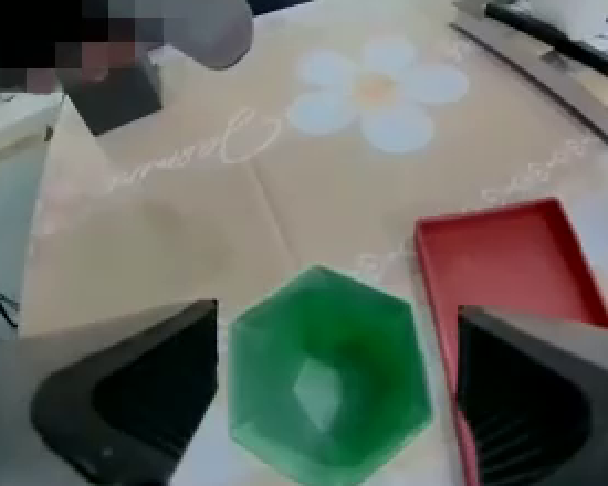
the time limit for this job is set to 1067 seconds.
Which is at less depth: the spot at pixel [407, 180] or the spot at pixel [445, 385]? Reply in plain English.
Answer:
It looks like the spot at pixel [445, 385] is nearer.
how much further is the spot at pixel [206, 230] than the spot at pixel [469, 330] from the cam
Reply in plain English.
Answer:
6 inches, approximately.
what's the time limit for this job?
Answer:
1067 seconds
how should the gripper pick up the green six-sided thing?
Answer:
line the jaws up with opposite sides, then close slowly and squeeze gently so it doesn't slip or get damaged.
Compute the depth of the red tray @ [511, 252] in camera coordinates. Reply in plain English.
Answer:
Depth: 8 inches.
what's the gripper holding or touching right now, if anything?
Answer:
doesn't look like it's holding anything
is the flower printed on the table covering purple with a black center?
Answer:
no, the flower has pale white petals with a yellowish center.
